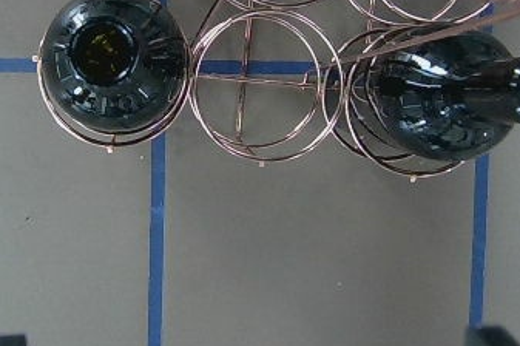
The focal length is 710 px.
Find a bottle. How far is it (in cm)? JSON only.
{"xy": [448, 96], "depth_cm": 33.6}
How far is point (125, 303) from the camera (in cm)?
51.8
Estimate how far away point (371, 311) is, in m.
0.53
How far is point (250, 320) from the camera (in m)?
0.52
